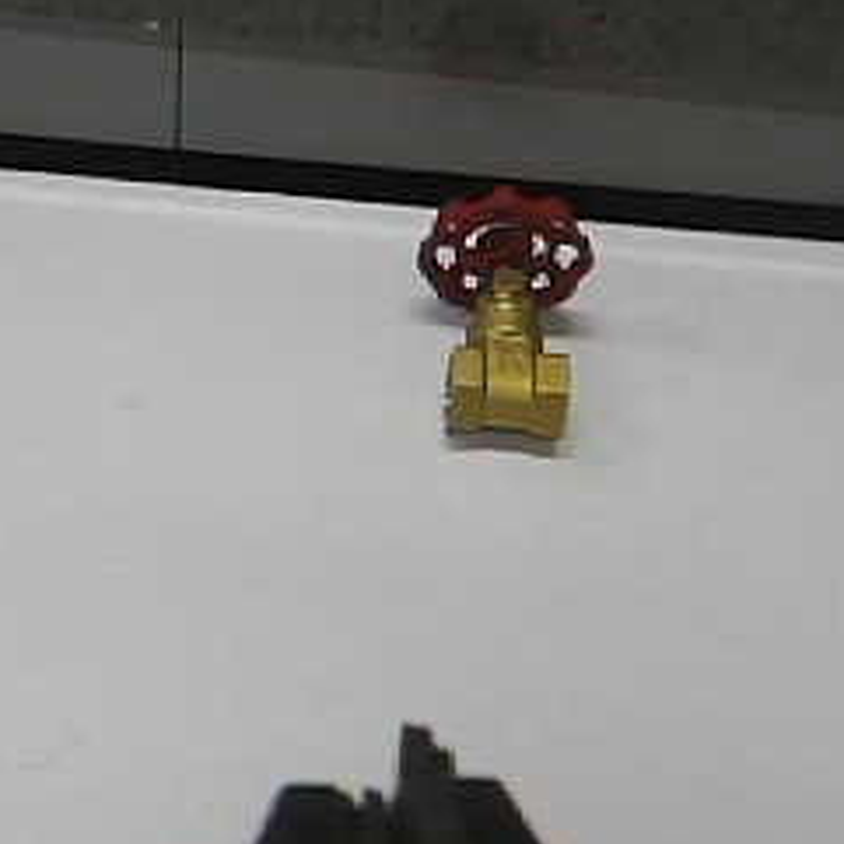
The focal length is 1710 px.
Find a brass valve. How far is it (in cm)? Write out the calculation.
Pixel: (502, 253)
Edges: (492, 428), (511, 190)
Size in the image = sqrt((511 - 492)^2 + (428 - 190)^2) = 239 px
Actual size ≈ 7.1 cm
Distance from the camera = focal length * actual size / size in the image = 1710 * 7.1 / 239 = 50.8 cm
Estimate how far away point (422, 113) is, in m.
0.561
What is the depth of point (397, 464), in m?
0.484
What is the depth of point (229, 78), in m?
0.554
